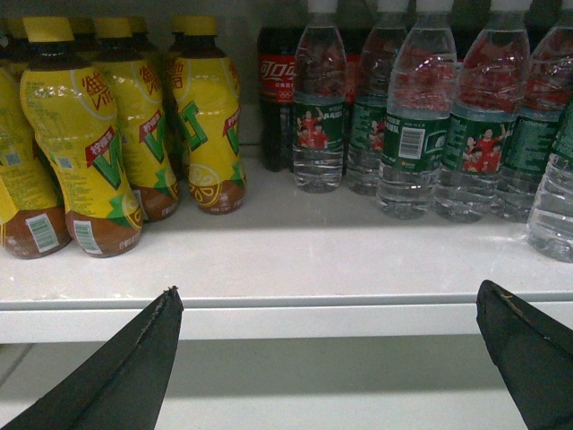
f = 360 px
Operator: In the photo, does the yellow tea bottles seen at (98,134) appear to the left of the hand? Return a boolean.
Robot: True
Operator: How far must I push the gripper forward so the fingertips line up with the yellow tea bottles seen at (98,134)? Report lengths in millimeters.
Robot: 215 millimeters
